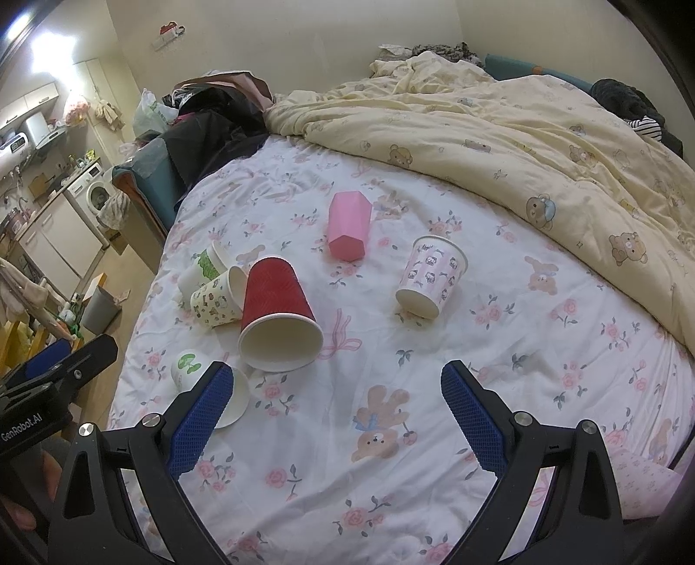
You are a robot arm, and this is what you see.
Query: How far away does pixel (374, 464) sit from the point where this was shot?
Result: 0.195 m
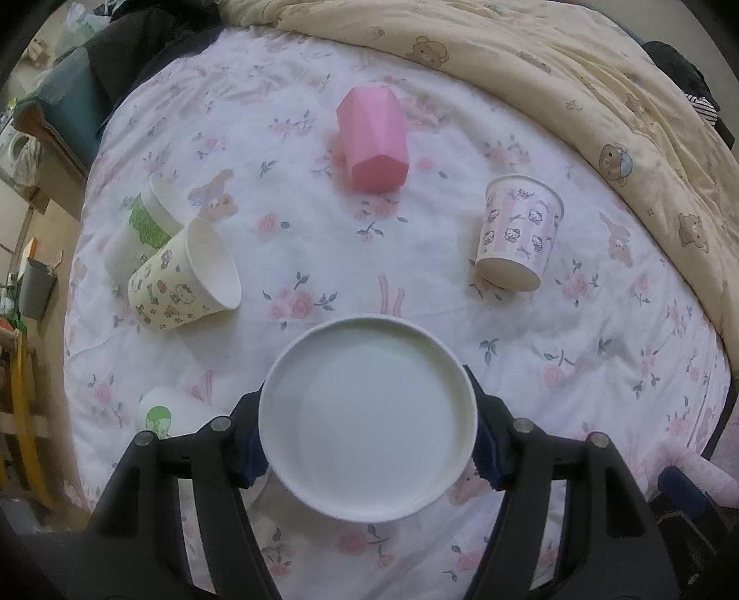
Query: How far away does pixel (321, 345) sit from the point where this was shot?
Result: 0.076 m
